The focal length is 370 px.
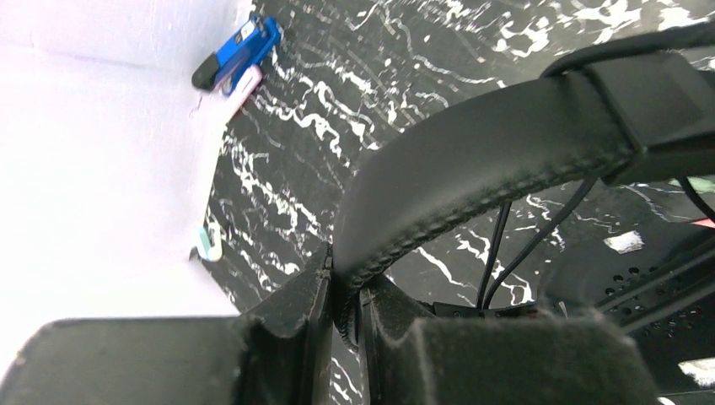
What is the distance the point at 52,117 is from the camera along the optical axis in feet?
1.50

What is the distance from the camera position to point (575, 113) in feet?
0.24

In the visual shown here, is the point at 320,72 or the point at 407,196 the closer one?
the point at 407,196

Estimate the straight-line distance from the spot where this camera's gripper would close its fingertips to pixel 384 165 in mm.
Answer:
64

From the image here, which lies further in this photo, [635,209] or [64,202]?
[64,202]

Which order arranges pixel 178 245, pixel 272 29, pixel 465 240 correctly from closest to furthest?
pixel 465 240 → pixel 272 29 → pixel 178 245

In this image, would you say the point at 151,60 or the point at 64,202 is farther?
the point at 64,202

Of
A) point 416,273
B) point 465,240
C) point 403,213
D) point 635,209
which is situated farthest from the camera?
point 416,273

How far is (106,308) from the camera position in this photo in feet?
2.06

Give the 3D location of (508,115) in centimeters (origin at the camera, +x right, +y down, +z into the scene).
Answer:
(3.4, -1.9, 7.8)

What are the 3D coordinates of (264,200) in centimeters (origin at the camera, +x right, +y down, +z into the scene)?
(-13.4, -0.9, 56.6)

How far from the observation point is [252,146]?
1.846 ft

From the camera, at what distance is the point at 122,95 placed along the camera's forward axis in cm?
49.7

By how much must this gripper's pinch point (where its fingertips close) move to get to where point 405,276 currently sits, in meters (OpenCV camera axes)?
(0.064, 0.063, 0.269)

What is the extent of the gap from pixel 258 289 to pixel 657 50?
2.000 ft

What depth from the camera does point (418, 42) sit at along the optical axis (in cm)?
36.2

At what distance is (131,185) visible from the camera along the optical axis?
0.58 m

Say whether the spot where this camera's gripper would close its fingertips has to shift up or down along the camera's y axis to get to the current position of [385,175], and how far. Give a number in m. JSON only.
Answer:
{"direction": "up", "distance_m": 0.025}

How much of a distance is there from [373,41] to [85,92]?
37.4cm

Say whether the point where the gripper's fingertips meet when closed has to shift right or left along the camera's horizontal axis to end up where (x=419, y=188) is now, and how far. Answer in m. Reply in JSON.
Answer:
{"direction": "right", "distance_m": 0.018}

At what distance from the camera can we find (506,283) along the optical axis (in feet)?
1.13

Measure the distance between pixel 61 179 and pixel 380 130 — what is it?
1.486 feet

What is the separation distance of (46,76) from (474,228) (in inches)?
20.42

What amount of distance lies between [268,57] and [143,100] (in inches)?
7.56

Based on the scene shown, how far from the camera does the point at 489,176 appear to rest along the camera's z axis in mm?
73

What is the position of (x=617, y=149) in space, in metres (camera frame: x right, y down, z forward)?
(0.050, -0.010, 0.067)
